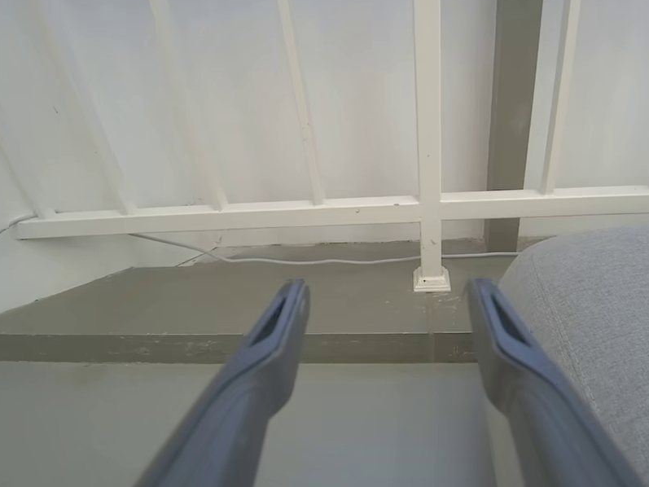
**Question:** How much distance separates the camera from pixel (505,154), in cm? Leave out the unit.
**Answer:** 78.7

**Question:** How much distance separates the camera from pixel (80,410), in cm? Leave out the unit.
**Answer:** 73.9

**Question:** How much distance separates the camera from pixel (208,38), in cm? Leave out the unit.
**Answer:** 86.0

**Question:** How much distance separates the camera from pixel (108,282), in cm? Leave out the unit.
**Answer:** 97.6

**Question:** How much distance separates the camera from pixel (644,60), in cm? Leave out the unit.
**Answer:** 68.0

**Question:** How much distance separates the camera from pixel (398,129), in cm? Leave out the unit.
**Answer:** 87.0

